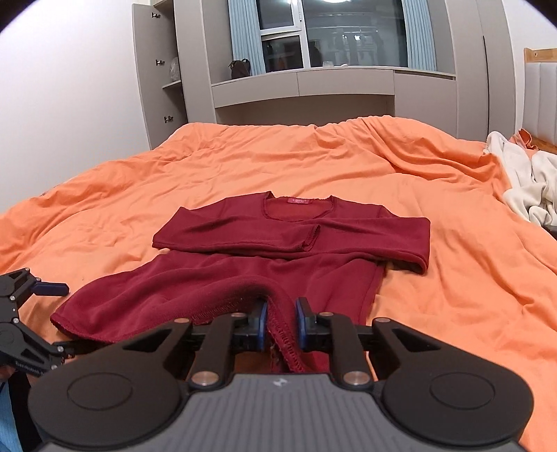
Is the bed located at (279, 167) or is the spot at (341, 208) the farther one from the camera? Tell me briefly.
It would be the bed located at (279, 167).
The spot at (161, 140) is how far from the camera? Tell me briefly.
2.013 metres.
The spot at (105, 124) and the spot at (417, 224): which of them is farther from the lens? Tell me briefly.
I'd go with the spot at (105, 124).
